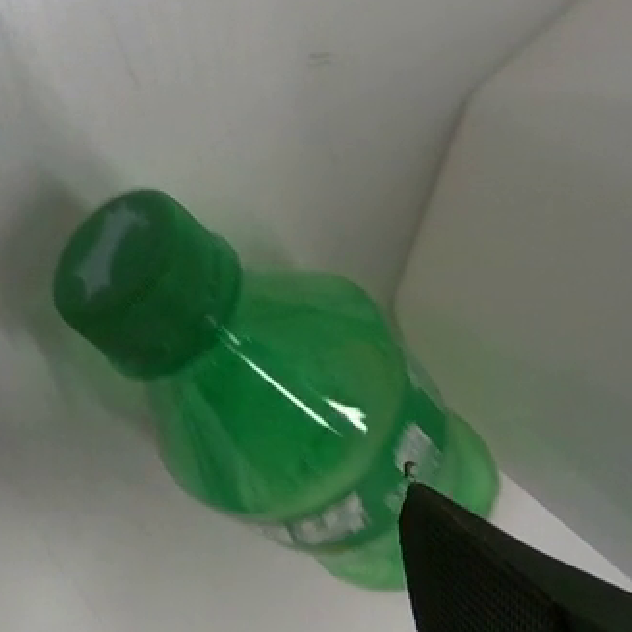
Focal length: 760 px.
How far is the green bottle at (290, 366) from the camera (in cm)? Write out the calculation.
Physical span ≈ 5.7 cm
Edge pixels: (165, 464), (372, 303)
Span in pixels = √((372 - 165)² + (464 - 303)²) = 262 px
Distance from the camera = focal length × physical span / span in pixels = 760 × 5.7 / 262 = 16.5 cm
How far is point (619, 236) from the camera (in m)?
0.172
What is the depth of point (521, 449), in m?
0.213
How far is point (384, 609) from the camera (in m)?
0.344
